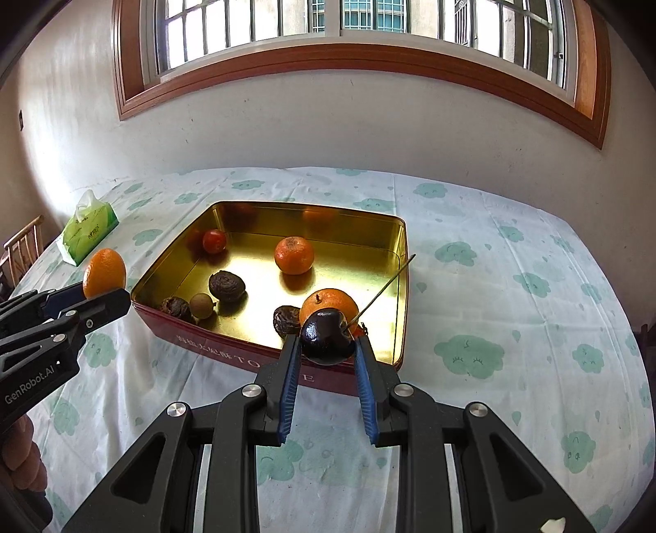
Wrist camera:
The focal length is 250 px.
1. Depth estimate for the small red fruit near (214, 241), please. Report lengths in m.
Approx. 0.279 m.
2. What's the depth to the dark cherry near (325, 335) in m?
Approx. 0.113 m.
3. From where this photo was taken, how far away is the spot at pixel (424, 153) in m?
Approx. 0.516 m.
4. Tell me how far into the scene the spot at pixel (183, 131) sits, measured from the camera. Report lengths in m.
Approx. 0.583 m.
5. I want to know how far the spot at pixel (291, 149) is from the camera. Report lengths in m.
Approx. 0.583 m.
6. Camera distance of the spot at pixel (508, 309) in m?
Approx. 0.226 m.
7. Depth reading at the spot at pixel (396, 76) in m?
Approx. 0.407 m.
